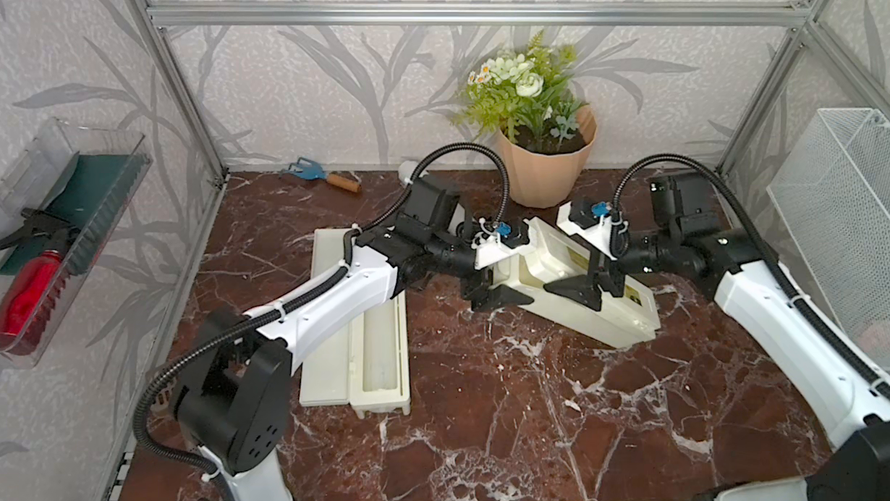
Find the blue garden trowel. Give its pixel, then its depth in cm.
(302, 168), 124.4 cm
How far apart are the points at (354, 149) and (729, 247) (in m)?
0.863
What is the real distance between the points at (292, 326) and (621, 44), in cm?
84.5
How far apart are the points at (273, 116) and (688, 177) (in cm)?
86.6
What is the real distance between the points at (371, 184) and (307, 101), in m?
0.223
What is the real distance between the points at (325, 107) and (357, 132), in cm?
9.3
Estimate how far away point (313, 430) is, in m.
0.861
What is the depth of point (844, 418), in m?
0.439
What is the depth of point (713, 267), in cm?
56.2
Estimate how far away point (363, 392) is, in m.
0.821
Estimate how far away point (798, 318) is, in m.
0.497
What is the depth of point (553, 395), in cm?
89.6
